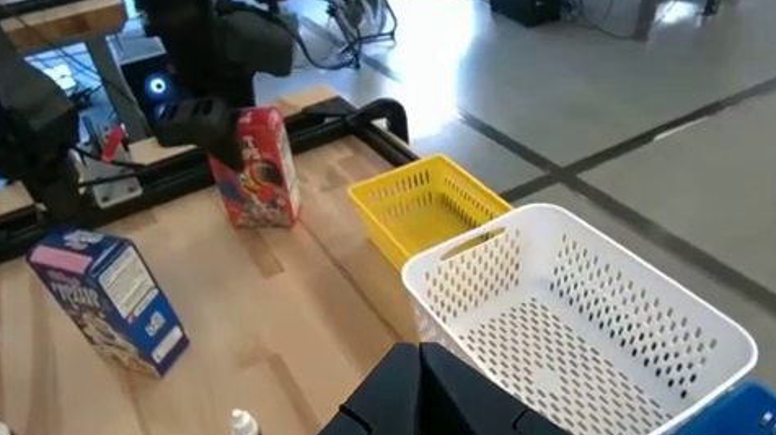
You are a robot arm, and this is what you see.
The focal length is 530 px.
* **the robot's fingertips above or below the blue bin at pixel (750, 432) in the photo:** above
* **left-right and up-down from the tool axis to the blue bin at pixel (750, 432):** right by 225 mm, down by 152 mm
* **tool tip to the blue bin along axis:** 181 mm
